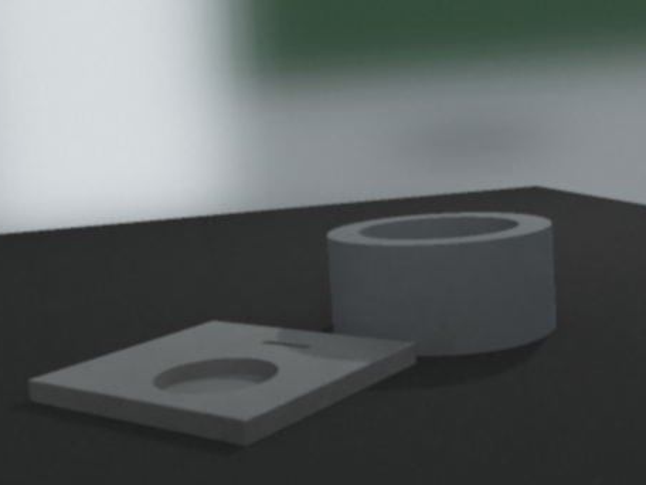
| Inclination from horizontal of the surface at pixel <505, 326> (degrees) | 90 deg |
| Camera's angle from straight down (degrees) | 82 deg |
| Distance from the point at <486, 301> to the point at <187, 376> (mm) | 129 mm |
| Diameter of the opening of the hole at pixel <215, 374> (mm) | 49 mm |
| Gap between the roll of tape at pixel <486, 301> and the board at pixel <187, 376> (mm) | 7 mm |
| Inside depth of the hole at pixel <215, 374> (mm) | 7 mm |
